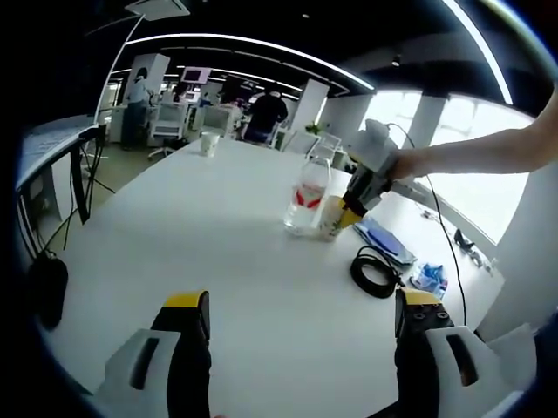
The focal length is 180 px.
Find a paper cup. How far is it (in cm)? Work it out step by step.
Pixel: (330, 228)
Opposite edges: (329, 240), (332, 196)
Apparent size = sqrt((332 - 329)**2 + (240 - 196)**2) = 44 px
True size ~ 9.4 cm
Depth = focal length * true size / apparent size = 180 * 9.4 / 44 = 38.5 cm
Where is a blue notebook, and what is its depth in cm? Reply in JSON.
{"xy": [372, 232], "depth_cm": 47.2}
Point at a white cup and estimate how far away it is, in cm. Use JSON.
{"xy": [210, 138], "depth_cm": 56.8}
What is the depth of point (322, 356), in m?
0.162
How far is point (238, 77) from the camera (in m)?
2.466
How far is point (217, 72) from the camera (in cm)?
420.2
